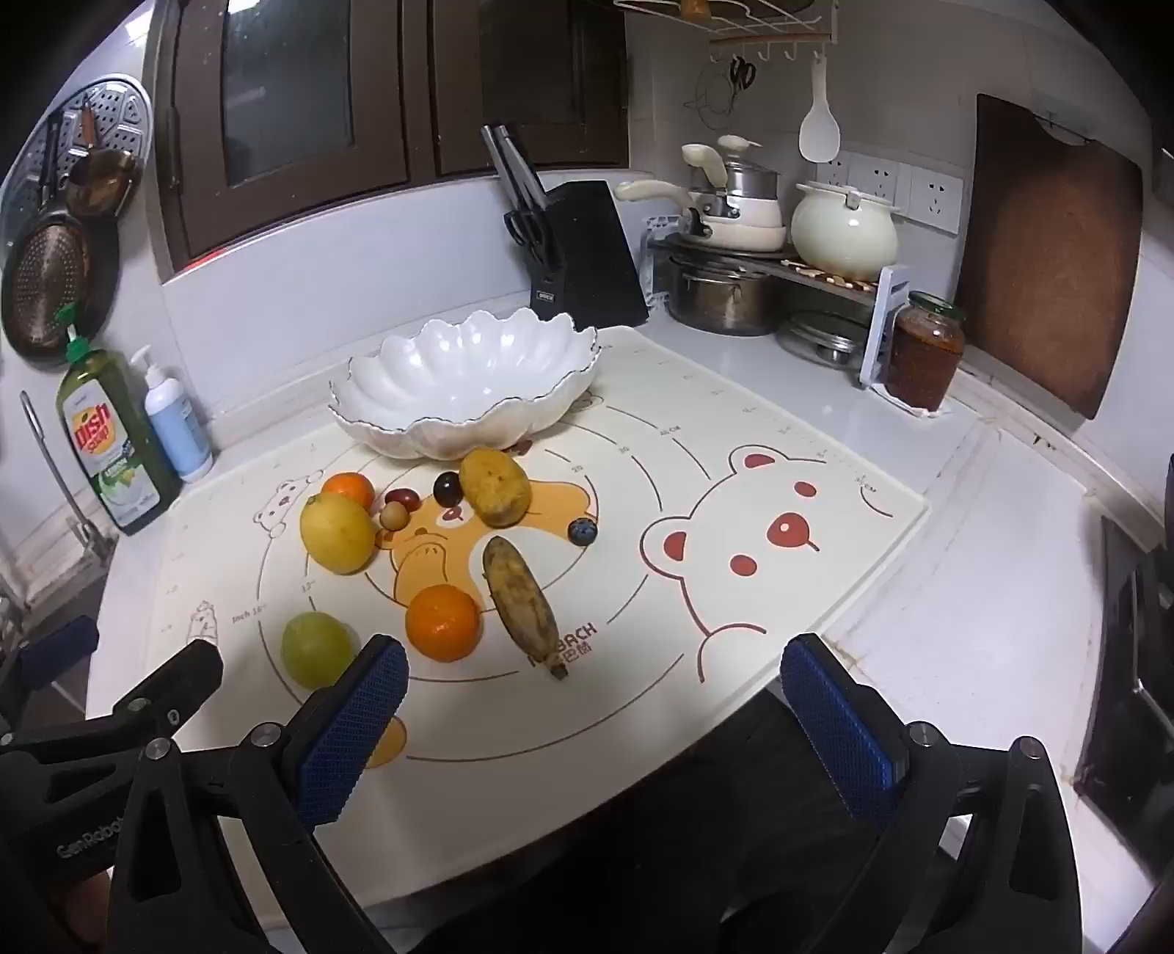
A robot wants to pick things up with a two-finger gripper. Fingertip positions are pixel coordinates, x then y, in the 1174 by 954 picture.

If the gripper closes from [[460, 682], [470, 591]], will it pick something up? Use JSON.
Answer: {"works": true}

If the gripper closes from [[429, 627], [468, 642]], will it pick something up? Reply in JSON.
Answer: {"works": false, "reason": "too_narrow"}

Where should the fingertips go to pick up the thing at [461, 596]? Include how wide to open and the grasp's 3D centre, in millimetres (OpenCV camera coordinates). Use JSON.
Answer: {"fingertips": [[448, 581], [451, 697]], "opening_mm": 85, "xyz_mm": [-87, 78, 257]}

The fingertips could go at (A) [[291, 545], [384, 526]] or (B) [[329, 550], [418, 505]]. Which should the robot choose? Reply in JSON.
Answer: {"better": "A", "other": "finger_hits_object"}

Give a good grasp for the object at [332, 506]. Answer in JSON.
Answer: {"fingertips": [[294, 556], [380, 509]]}

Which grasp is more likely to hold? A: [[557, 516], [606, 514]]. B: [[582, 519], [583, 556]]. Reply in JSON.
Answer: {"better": "B", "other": "misses"}

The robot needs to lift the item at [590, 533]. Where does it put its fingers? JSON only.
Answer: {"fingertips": [[563, 521], [604, 553]]}

